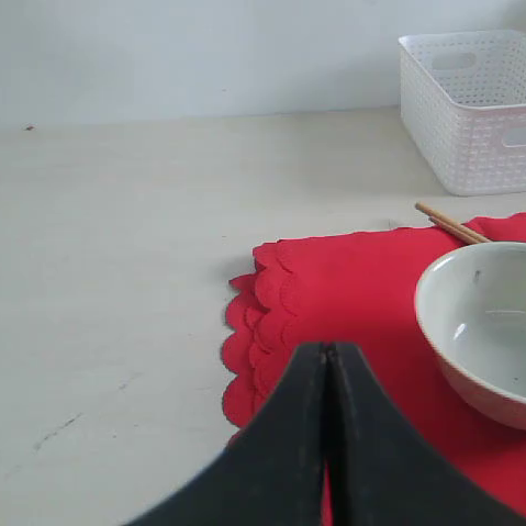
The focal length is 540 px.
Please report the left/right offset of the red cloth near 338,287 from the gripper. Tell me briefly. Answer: 0.8cm right, roughly.
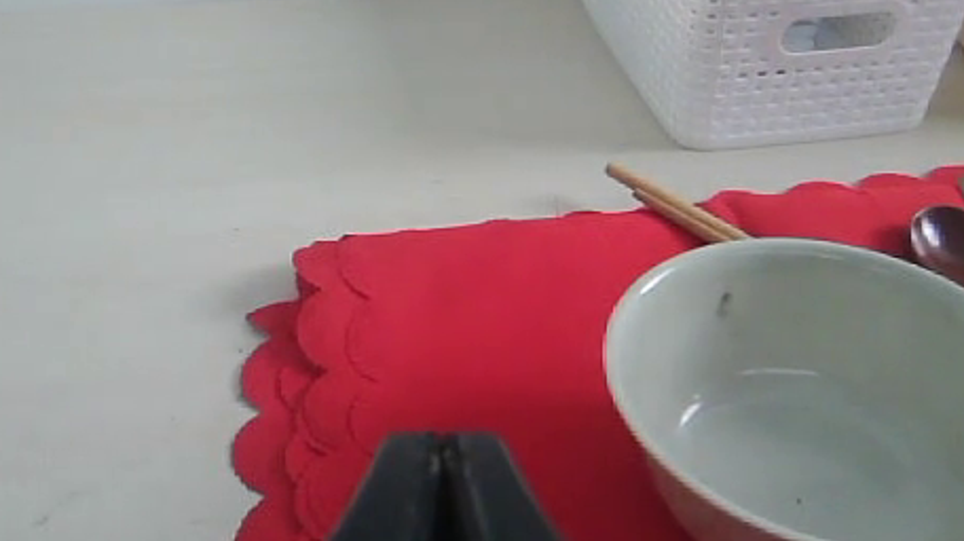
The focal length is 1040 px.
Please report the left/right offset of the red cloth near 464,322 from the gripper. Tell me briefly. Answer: 0.8cm right, roughly.
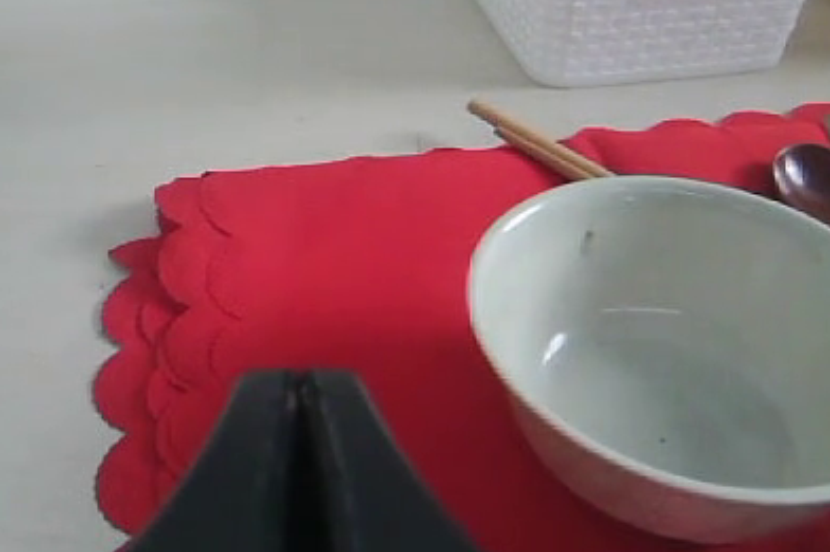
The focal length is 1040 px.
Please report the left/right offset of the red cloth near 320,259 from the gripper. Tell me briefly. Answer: 0.8cm right, roughly.
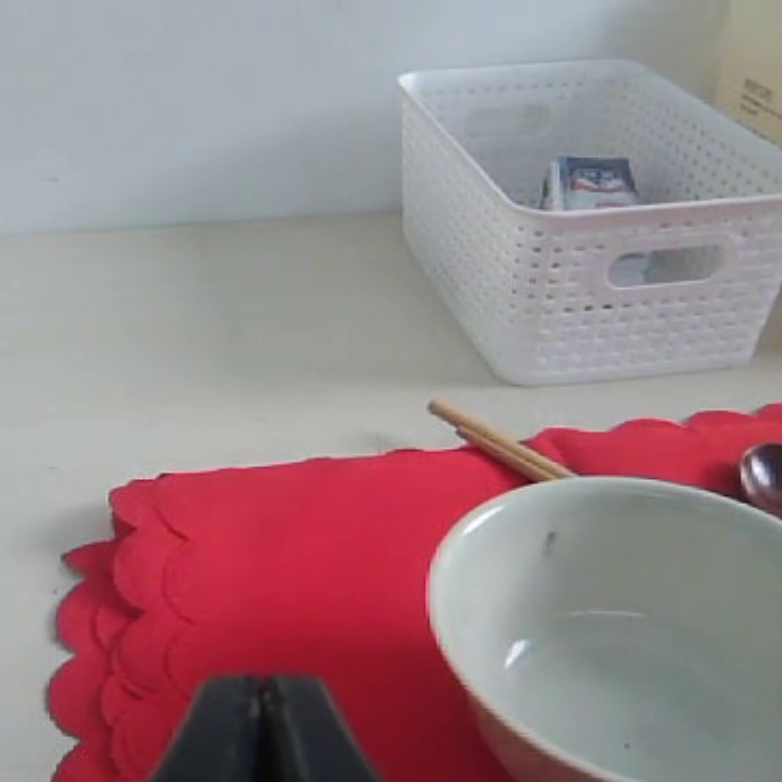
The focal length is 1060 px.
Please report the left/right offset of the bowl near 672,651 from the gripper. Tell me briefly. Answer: 13.5cm right, roughly.
